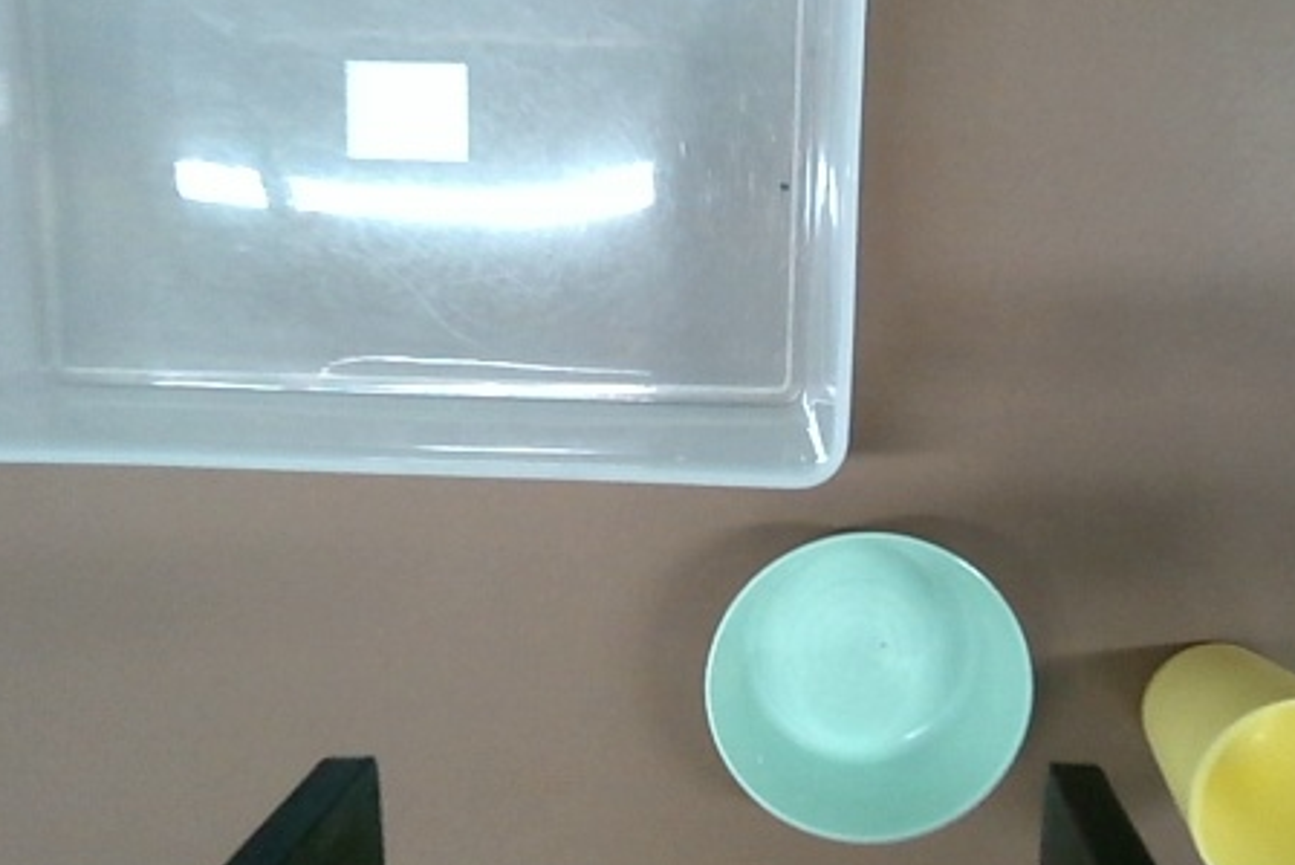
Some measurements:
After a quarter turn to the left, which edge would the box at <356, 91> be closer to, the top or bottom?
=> Bottom
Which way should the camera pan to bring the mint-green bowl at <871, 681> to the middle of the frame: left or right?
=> Right
